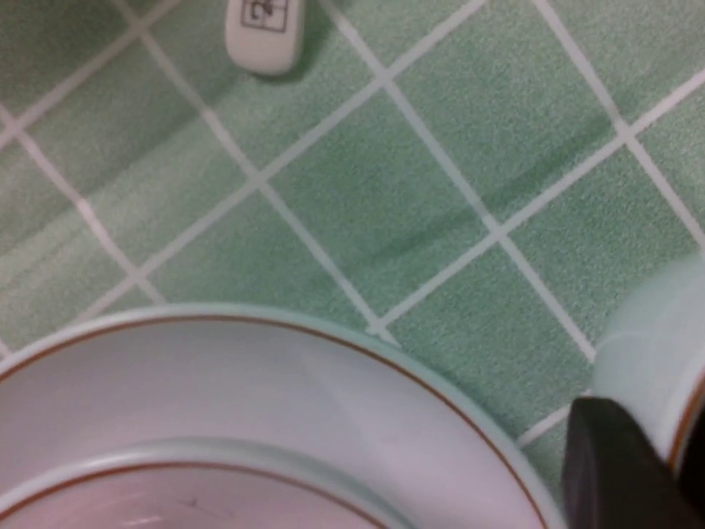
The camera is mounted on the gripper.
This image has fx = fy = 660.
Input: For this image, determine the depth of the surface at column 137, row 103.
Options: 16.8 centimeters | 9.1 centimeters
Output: 16.8 centimeters
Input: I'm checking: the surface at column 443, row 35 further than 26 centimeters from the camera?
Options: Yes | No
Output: No
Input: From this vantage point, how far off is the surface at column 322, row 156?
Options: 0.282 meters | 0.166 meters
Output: 0.166 meters
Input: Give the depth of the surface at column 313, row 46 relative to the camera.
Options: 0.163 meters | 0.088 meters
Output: 0.163 meters
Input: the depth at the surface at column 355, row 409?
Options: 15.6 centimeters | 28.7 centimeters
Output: 15.6 centimeters
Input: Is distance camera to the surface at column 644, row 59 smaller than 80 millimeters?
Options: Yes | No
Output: No
